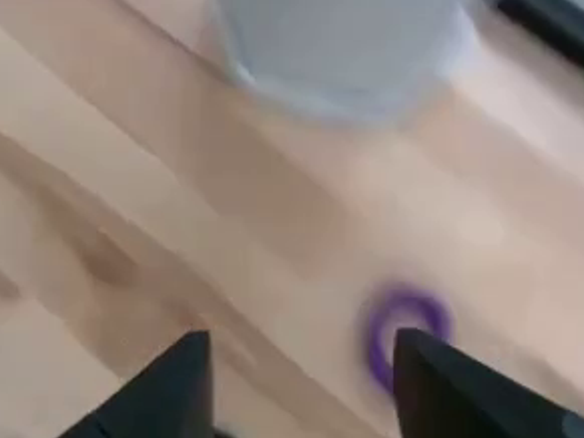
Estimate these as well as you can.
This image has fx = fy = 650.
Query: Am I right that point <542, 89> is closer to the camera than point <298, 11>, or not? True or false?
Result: False
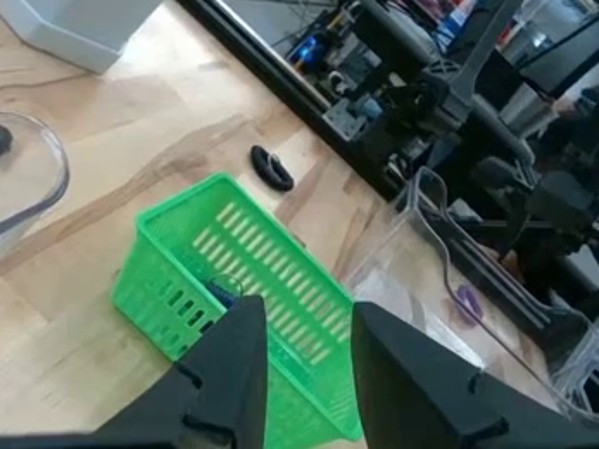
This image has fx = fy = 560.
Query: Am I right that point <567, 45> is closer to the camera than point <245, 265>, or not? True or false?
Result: False
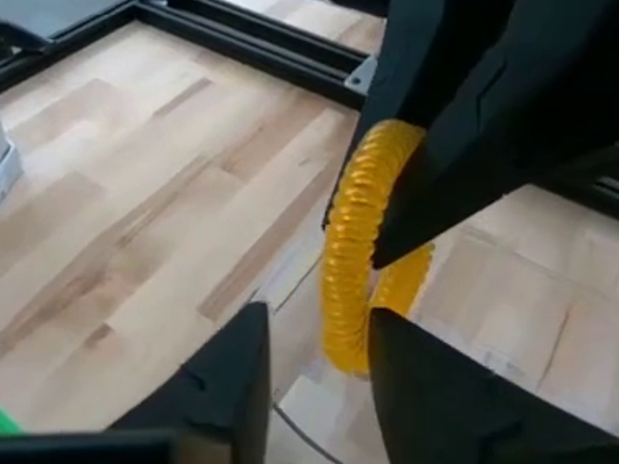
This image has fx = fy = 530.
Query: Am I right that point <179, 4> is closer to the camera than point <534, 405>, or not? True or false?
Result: False
